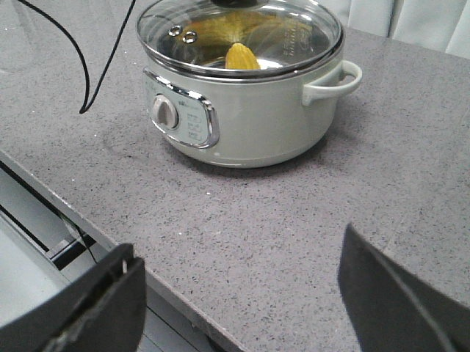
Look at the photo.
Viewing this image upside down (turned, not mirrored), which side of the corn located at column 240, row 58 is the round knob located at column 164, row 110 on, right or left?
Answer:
right
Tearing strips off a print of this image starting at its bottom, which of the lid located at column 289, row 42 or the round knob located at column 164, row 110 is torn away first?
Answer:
the round knob
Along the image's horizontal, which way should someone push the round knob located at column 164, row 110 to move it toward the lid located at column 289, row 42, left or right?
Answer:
right
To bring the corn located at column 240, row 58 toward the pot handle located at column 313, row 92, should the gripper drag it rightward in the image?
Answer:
yes
